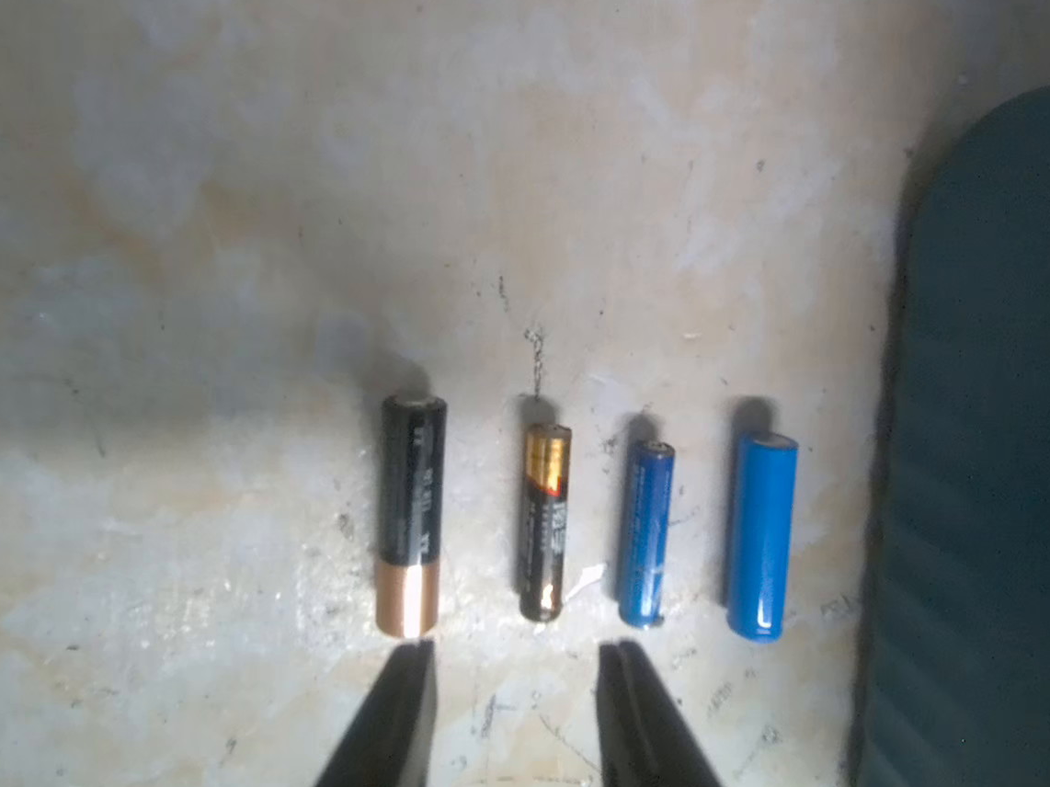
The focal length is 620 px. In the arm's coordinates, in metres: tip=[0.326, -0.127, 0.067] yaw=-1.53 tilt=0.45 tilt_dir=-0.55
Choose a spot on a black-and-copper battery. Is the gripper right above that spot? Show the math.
Black-and-copper battery: at (545, 440)
Where the gripper would land: (478, 526)
Gap right in the picture ≈ 0.014 m
Gap up in the picture ≈ 0.020 m
Picture right, in the arm's axes = (cos(yaw), sin(yaw)) = (cos(-1.53), sin(-1.53)) = (0.041, -0.999)
Picture up, in the arm's axes = (-sin(yaw), cos(yaw)) = (0.999, 0.041)
Move = gap right × picture right + gap up × picture up = 0.014 × (0.041, -0.999) + 0.020 × (0.999, 0.041) = (0.021, -0.013) m
Target = tip + move = (0.326, -0.127) + (0.021, -0.013) = (0.347, -0.140) m
Distance to move = √(0.021² + (-0.013)²) = 0.025 m
Lined up (within 0.02 m)? 0.025 ≥ 0.02, so no
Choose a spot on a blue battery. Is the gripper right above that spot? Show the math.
Blue battery: at (766, 451)
Where the gripper would land: (478, 526)
Gap right in the picture ≈ 0.069 m
Gap up in the picture ≈ 0.014 m
Picture right, in the arm's axes = (cos(yaw), sin(yaw)) = (cos(-1.53), sin(-1.53)) = (0.041, -0.999)
Picture up, in the arm's axes = (-sin(yaw), cos(yaw)) = (0.999, 0.041)
Move = gap right × picture right + gap up × picture up = 0.069 × (0.041, -0.999) + 0.014 × (0.999, 0.041) = (0.017, -0.068) m
Target = tip + move = (0.326, -0.127) + (0.017, -0.068) = (0.343, -0.195) m
Distance to move = √(0.017² + (-0.068)²) = 0.070 m
Lined up (within 0.02 m)? 0.070 ≥ 0.02, so no
